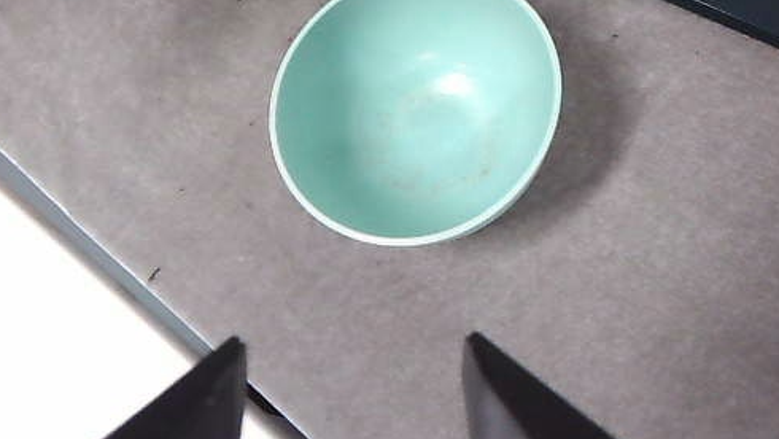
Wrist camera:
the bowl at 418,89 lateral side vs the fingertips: Right
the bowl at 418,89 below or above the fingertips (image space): Above
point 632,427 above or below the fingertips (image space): Below
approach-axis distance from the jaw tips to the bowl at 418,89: 23.3 centimetres
